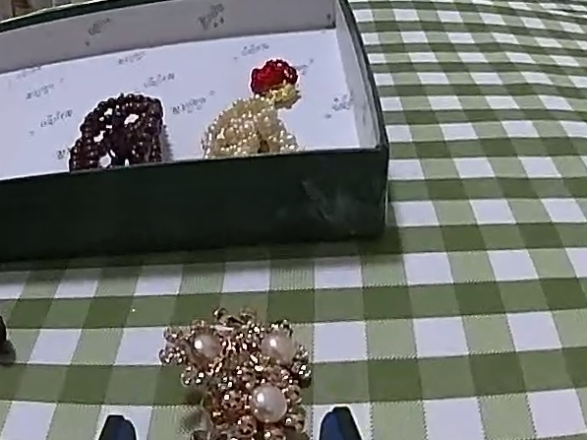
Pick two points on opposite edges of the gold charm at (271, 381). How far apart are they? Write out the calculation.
True span ~ 3.0 cm
Opposite edges: (203, 407), (310, 368)
Span in pixels = sqrt((310 - 203)**2 + (407 - 368)**2) = 114 px
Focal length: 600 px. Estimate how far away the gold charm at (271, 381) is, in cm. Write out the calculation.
Distance from the camera = focal length * true span / span in pixels = 600 * 3.0 / 114 = 15.8 cm
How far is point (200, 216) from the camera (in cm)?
19.5
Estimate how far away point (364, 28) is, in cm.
33.7
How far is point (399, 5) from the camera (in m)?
0.350
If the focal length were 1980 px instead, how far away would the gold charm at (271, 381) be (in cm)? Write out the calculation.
Distance from the camera = focal length * true span / span in pixels = 1980 * 3.0 / 114 = 52.1 cm
